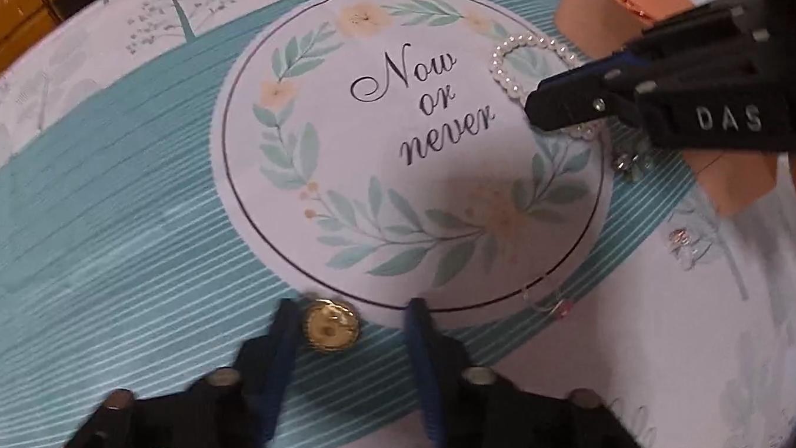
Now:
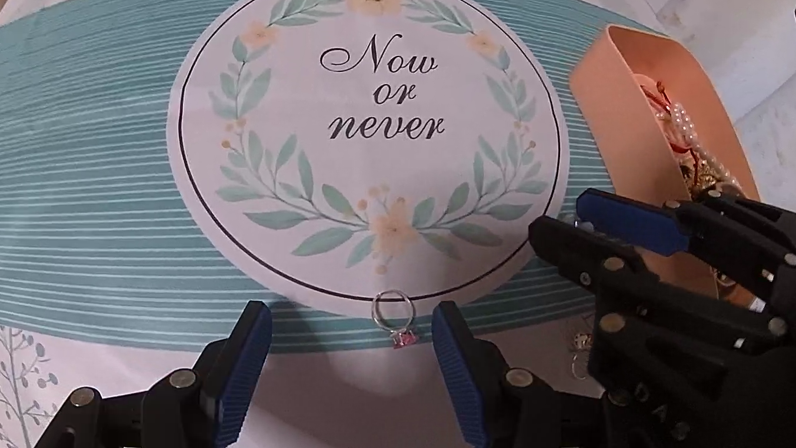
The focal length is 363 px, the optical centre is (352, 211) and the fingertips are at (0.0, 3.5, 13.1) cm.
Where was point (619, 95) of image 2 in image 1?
[608, 22]
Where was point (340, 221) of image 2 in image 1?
[458, 237]
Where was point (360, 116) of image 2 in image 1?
[421, 133]
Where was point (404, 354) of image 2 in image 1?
[570, 321]
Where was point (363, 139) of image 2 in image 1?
[436, 153]
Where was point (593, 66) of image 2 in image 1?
[574, 5]
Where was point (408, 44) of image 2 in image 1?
[420, 49]
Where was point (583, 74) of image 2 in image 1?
[568, 16]
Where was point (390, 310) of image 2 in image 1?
[536, 293]
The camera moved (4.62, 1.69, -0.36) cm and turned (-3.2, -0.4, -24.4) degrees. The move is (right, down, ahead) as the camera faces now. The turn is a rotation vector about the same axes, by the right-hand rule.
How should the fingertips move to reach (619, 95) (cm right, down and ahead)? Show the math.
In image 1: (608, 22)
Lens distortion: too large to triangulate
Depth ≈ 15.7 cm
Right of the camera ≈ 15.2 cm
Down from the camera ≈ -6.6 cm
From the fingertips = (right, down, depth) - fingertips = (15.2, -6.6, 15.7) - (0.0, 3.5, 13.1) = (15.2, -10.1, 2.6) cm
Would the fingertips close on that exact spot? no
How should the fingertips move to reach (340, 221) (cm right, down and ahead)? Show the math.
In image 1: (458, 237)
Lens distortion: small
Corrected for the turn = (458, 237) rotated by (3.2, 0.4, 24.4) degrees = (444, 259)
Parallax in x = 444 - 340 = 104 px
Pixels from centre = 444 - 352 = 92 px
Depth = (focal length × move right - pixels from centre × move ahead) / parallax = (363 × 4.62 - 92 × (-0.36)) / 104 = (1677.06 - (-33.12)) / 104 = 1710.18 / 104 = 16.4 cm
Right of the camera = (x - centre x) × depth / focal length = (340 - 352) × 16.4 / 363 = -0.5 cm
Down from the camera = (y - centre y) × depth / focal length = (221 - 211) × 16.4 / 363 = 0.5 cm
From the fingertips = (right, down, depth) - fingertips = (-0.5, 0.5, 16.4) - (0.0, 3.5, 13.1) = (-0.5, -3.0, 3.3) cm
Would the fingertips close on that exact spot? no
